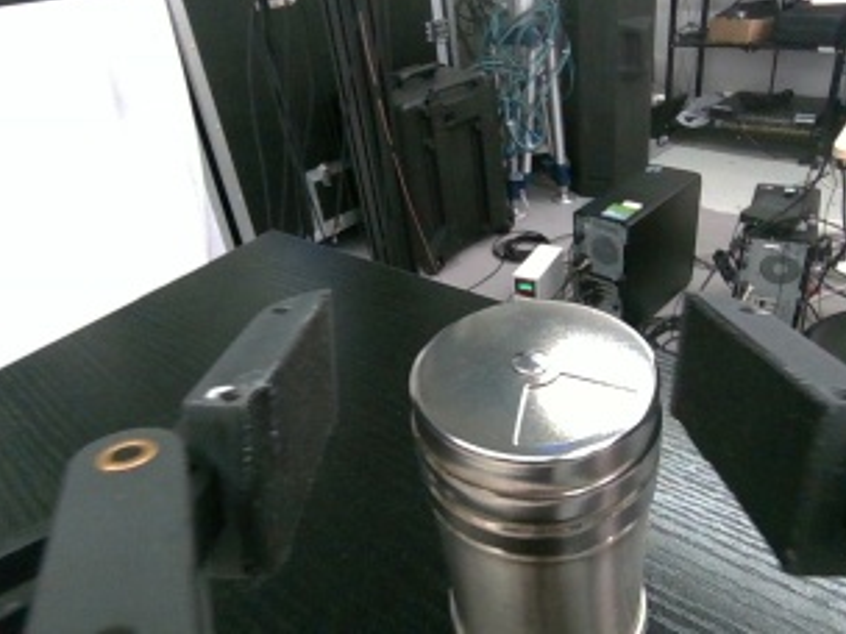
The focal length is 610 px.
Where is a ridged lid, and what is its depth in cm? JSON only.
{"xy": [535, 479], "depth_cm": 8.6}
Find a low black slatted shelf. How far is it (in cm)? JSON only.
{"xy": [40, 426], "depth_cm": 22.7}
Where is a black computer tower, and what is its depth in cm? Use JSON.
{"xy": [638, 229], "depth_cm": 154.5}
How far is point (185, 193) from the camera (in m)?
1.703
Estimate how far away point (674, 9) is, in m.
2.751
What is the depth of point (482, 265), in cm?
210.7
